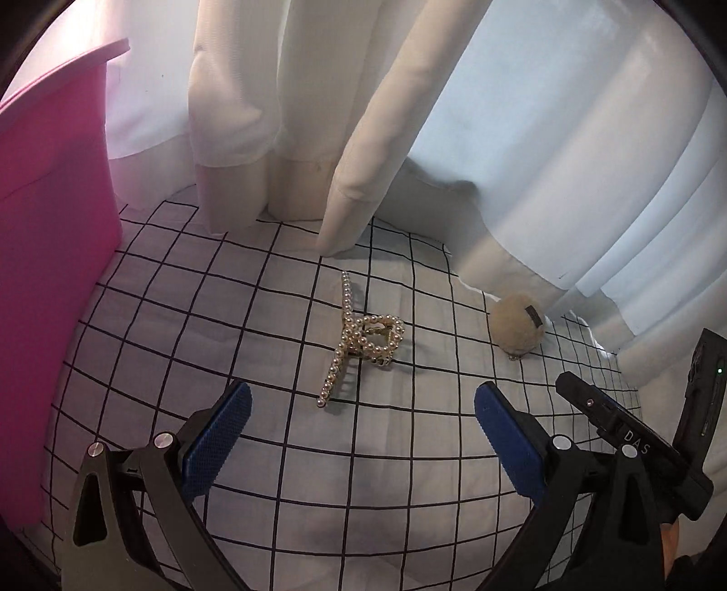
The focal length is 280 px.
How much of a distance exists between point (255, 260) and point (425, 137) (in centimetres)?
19.6

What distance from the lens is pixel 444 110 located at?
200 millimetres

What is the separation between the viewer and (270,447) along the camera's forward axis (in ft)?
0.533

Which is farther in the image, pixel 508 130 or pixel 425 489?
pixel 508 130

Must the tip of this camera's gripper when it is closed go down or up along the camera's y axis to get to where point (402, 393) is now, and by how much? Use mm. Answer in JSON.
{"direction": "down", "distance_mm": 38}

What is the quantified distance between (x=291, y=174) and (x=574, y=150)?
0.249 meters

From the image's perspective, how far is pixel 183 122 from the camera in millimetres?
196

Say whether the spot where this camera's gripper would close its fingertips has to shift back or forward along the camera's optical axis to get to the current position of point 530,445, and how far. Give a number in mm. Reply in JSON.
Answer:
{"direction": "back", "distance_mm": 66}

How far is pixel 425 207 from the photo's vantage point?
0.977ft

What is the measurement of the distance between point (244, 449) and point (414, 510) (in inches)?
5.18

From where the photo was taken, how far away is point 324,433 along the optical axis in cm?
18.0

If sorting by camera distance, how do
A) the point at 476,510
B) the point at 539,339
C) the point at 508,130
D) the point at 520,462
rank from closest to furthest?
the point at 520,462 < the point at 476,510 < the point at 508,130 < the point at 539,339

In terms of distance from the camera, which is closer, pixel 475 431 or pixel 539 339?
pixel 475 431

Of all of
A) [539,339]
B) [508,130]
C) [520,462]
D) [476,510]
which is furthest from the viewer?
[539,339]

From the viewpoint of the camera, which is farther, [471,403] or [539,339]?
[539,339]

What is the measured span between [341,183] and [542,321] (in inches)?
9.93

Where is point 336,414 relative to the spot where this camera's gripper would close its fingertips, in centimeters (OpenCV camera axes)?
(-2.0, 4.6, 6.0)

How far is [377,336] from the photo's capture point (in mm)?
226

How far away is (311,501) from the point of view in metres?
0.151

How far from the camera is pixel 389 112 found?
149 millimetres

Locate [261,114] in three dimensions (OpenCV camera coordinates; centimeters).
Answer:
(-7.8, -14.4, 16.8)

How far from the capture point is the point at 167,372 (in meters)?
0.160

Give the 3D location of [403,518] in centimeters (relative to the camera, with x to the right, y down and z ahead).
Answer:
(2.9, 15.9, 16.0)

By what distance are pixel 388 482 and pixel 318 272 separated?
0.609ft

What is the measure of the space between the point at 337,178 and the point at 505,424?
20.3 cm

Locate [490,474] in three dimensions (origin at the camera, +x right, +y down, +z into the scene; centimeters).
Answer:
(11.3, 15.4, 19.8)

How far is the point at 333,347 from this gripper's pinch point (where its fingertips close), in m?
0.090
